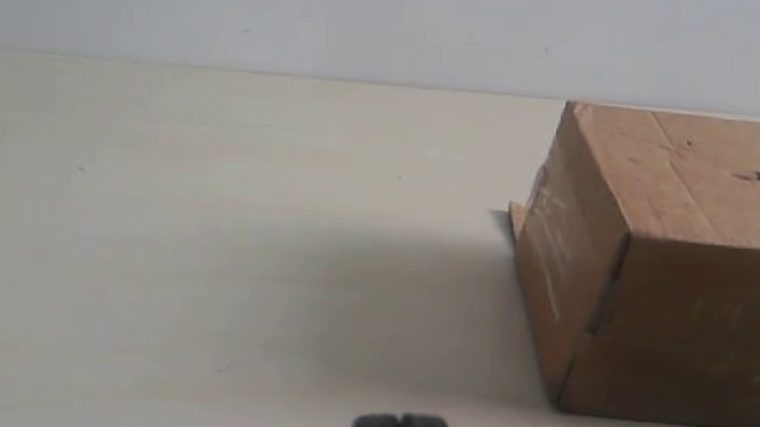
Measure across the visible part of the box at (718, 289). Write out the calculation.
Physical size: about 16.1 cm
Opposite edges: (706, 424), (733, 122)
Apparent size = sqrt((733 - 706)^2 + (424 - 122)^2) = 303 px
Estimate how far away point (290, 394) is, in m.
0.366
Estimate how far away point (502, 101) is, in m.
0.686
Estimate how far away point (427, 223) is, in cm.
50.5
